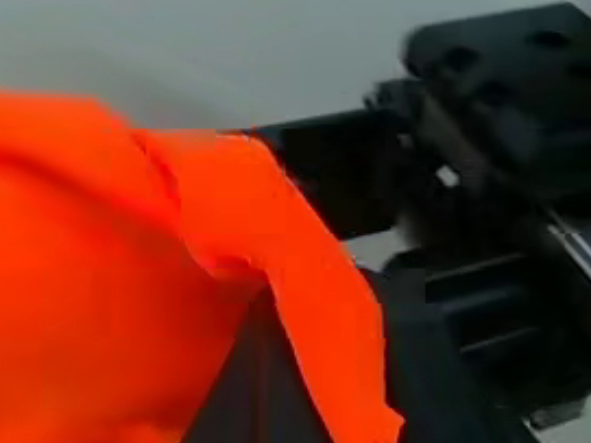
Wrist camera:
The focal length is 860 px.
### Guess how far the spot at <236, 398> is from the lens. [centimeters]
around 7.2 centimeters

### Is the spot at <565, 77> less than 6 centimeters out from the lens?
no

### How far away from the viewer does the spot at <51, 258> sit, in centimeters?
around 11.1 centimeters

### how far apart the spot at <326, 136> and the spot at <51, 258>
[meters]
around 0.056 meters

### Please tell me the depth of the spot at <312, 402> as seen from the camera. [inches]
around 2.8 inches

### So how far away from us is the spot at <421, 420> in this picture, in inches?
around 2.7 inches

